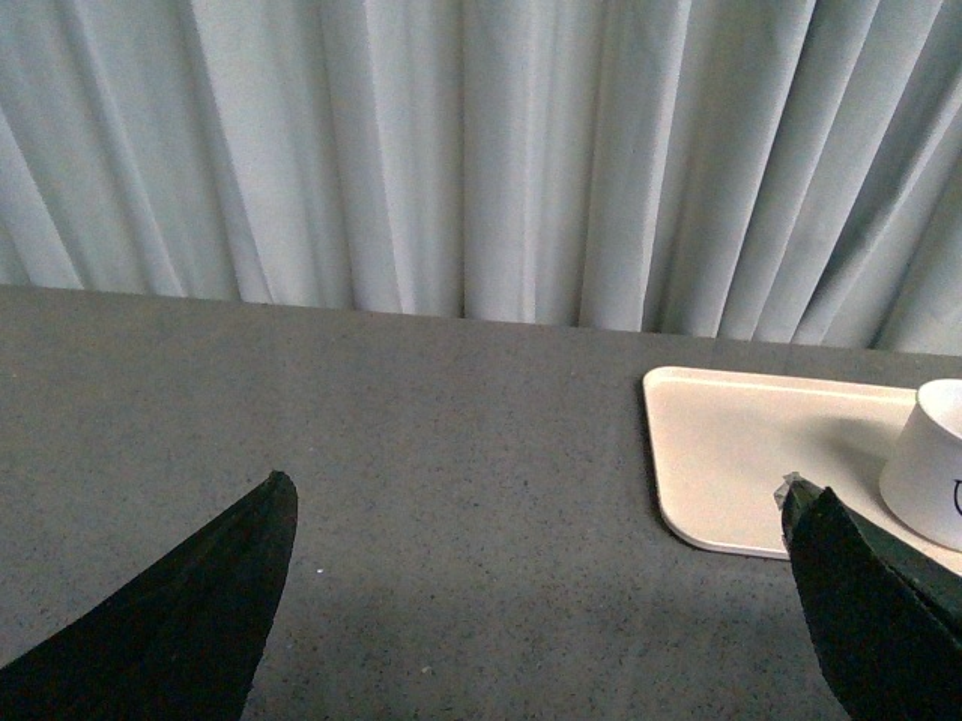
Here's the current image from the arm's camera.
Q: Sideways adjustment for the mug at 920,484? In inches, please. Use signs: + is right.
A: +10.8
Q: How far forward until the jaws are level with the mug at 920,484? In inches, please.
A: 8.5
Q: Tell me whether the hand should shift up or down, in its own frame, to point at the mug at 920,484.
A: down
